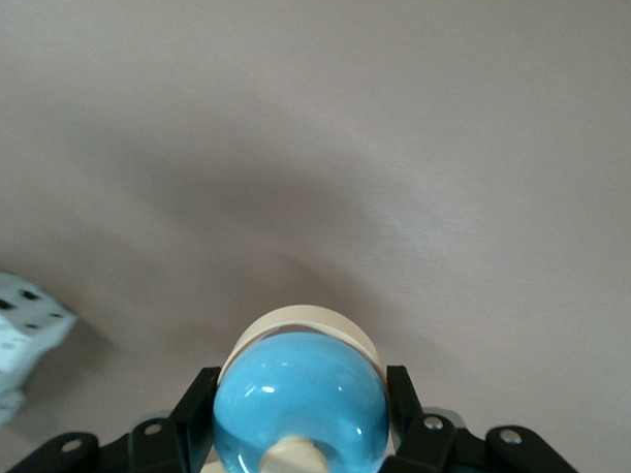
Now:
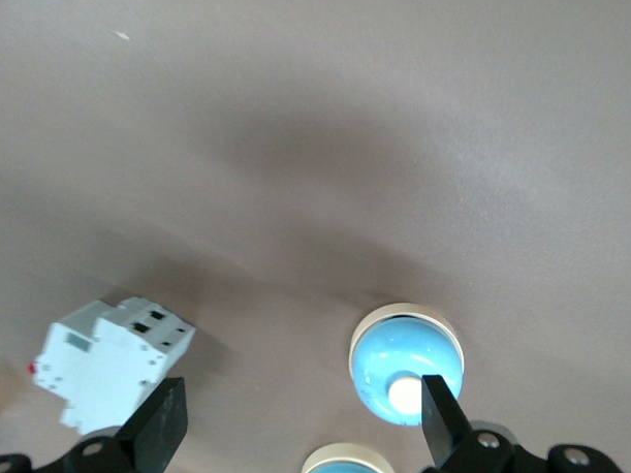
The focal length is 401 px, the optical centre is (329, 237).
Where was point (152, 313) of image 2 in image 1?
[23, 292]
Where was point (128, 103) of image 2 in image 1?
[38, 57]
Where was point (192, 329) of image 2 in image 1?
[71, 317]
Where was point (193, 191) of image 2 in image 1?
[98, 163]
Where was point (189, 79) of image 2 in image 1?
[112, 44]
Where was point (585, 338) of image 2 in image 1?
[479, 360]
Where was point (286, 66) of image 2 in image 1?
[218, 51]
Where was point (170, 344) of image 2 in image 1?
[38, 328]
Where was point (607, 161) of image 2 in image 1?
[510, 190]
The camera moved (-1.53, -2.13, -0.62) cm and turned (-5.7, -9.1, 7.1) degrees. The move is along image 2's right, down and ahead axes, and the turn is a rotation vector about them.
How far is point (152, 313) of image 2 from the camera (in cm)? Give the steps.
Match in image 1: (23, 292)
Lens distortion: small
With the camera's turn undone = (23, 292) rotated by (5.7, 9.1, -7.1) degrees = (122, 278)
Shift in y = 278 - 313 = -35 px
Pixels from centre = 278 - 237 = 41 px
Depth = (focal length * move down - pixels from centre * move ahead) / shift = (401 * (-2.13) - 41 * (-0.62)) / (-35) = (-854.13 - (-25.42)) / (-35) = -828.71 / (-35) = 23.7 cm
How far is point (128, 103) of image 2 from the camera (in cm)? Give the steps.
Match in image 1: (38, 57)
Lens distortion: small
With the camera's turn undone = (38, 57) rotated by (5.7, 9.1, -7.1) degrees = (95, 60)
Shift in y = 60 - 103 = -43 px
Pixels from centre = 60 - 237 = -177 px
Depth = (focal length * move down - pixels from centre * move ahead) / shift = (401 * (-2.13) - (-177) * (-0.62)) / (-43) = (-854.13 - 109.74) / (-43) = -963.87 / (-43) = 22.4 cm
